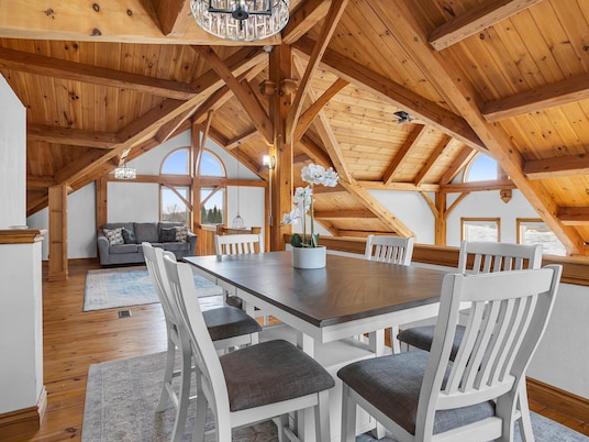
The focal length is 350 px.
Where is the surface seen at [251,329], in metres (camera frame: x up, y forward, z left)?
(-0.58, 1.90, 0.23)

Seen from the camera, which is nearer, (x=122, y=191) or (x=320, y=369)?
(x=320, y=369)

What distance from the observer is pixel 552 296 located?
109 cm

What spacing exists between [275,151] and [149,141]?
519cm

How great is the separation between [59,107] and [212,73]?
1.87m

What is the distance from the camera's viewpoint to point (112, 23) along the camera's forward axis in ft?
6.54

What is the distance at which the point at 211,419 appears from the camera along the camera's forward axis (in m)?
1.96

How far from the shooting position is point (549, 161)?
4.00 metres

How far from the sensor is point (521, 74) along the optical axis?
10.6ft

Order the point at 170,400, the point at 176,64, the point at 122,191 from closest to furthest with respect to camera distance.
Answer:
the point at 170,400 → the point at 176,64 → the point at 122,191

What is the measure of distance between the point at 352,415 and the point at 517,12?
2.93 m

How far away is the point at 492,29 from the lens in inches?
117

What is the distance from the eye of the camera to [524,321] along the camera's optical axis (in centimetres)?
103

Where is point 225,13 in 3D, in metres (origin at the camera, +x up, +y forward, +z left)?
(1.10, 1.89, 0.37)

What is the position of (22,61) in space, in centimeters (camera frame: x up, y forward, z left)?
(142, 313, 241)

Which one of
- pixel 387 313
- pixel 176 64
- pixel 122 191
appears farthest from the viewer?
pixel 122 191

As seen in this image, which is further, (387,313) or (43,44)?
(43,44)

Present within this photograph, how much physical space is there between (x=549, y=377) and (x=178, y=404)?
202cm

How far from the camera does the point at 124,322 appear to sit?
3.65m

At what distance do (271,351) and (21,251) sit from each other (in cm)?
141

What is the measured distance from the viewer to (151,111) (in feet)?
15.9

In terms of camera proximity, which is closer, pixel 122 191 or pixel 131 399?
pixel 131 399

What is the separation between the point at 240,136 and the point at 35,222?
488 centimetres
